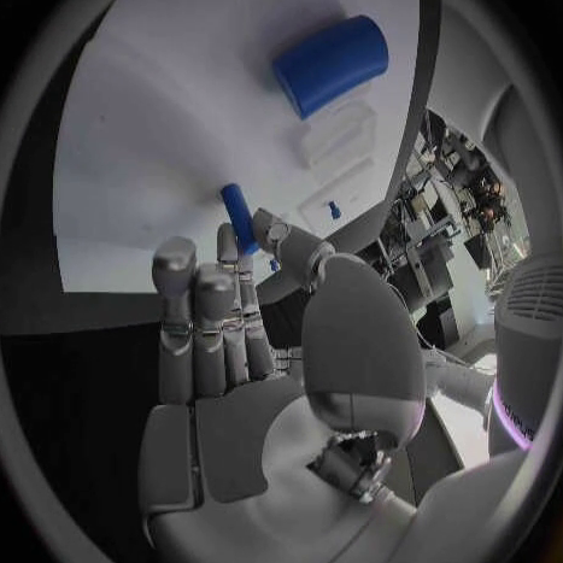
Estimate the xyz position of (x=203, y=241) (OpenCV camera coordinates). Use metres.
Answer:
(-0.088, -0.036, 0.168)

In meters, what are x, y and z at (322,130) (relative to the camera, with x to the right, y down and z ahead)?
(0.036, -0.105, 0.116)

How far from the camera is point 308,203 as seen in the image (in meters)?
0.20

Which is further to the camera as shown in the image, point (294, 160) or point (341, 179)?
point (341, 179)

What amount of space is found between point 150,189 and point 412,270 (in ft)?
4.84

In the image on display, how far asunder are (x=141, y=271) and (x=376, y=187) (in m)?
0.37

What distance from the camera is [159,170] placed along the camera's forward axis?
0.261 feet

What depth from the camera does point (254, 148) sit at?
0.11m

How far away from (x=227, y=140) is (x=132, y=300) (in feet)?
0.84

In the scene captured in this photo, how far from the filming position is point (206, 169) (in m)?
0.10

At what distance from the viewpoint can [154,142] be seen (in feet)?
0.21

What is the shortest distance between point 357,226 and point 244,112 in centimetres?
37.0

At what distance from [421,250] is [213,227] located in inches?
60.08

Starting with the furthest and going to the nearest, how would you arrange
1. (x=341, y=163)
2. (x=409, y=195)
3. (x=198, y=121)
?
(x=409, y=195)
(x=341, y=163)
(x=198, y=121)

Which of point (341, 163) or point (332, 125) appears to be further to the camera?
point (341, 163)

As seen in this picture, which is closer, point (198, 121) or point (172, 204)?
point (198, 121)

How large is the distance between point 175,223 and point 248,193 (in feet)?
0.24

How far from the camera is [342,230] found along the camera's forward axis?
0.37m

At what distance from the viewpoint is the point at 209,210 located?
0.14 meters

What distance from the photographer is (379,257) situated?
1.28m

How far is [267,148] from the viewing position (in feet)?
0.38

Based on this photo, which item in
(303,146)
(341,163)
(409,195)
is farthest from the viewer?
(409,195)

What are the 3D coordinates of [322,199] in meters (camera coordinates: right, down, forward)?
(0.055, -0.088, 0.202)
